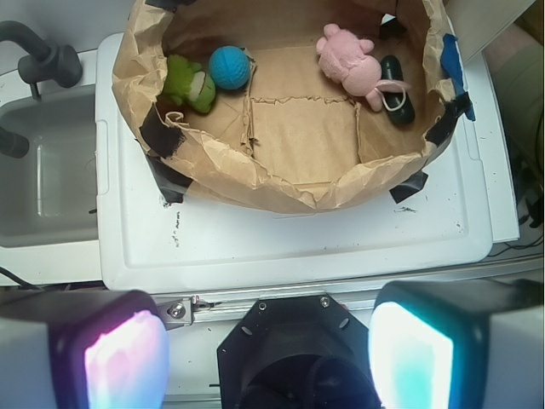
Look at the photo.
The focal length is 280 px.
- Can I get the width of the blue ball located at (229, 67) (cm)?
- About 4.0cm.
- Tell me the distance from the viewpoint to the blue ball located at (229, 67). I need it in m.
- About 0.262m.
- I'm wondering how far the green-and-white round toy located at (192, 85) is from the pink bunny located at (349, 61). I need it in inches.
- About 6.0in.
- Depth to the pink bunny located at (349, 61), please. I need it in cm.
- About 25.5cm.
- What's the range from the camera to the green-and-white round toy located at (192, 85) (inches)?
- About 10.7in.
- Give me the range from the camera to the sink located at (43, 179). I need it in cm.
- About 39.0cm.
